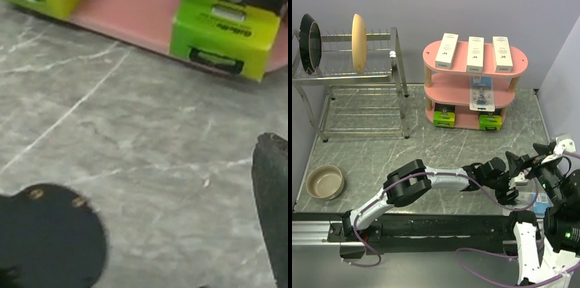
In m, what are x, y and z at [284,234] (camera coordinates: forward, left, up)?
(0.125, -0.030, -0.019)

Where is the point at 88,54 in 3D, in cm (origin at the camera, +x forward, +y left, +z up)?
(61.5, 6.3, 10.1)

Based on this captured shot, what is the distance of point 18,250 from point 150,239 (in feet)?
0.90

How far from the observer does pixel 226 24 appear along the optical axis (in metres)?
0.54

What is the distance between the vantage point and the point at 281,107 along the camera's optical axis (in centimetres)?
59.0

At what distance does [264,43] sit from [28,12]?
0.28 m

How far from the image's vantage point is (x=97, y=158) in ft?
1.81

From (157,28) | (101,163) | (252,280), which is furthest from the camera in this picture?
(157,28)

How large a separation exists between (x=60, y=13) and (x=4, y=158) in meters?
0.17

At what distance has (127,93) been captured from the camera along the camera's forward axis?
591mm

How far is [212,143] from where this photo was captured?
0.57 meters

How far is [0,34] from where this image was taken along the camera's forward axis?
625mm

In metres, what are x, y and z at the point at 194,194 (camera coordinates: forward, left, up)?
(0.538, -0.046, -0.046)

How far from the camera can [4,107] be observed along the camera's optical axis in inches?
22.71

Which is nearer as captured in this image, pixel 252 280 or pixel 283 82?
pixel 252 280

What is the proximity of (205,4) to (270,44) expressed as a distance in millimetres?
76

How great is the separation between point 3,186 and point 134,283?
0.15 metres

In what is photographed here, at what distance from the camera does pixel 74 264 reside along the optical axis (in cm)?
26.2

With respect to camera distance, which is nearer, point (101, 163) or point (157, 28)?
point (101, 163)

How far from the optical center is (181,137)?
1.862 feet

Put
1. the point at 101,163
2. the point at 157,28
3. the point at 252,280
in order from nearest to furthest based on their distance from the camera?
the point at 252,280 → the point at 101,163 → the point at 157,28

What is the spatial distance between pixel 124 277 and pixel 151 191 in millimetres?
85
